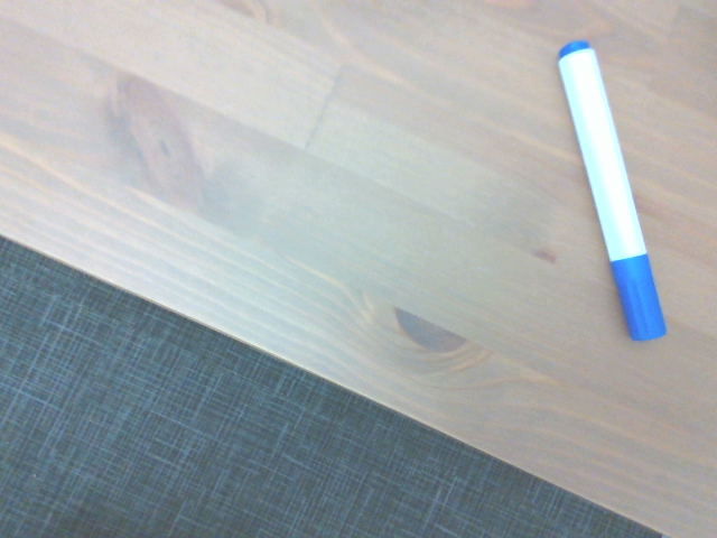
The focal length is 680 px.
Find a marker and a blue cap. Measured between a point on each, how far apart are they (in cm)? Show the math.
Marker: at (578, 66), depth ≈ 29.0 cm
Blue cap: at (633, 271), depth ≈ 28.4 cm
Offset in the image plane ≈ 8.9 cm
Depth offset = 29.0 − 28.4 = 0.6 cm
Total distance = √(offset in the image plane² + depth offset²) = √(8.9² + 0.6²) = 8.9 cm
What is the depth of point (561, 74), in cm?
30.0
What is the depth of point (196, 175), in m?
0.290
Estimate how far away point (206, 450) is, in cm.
103.5
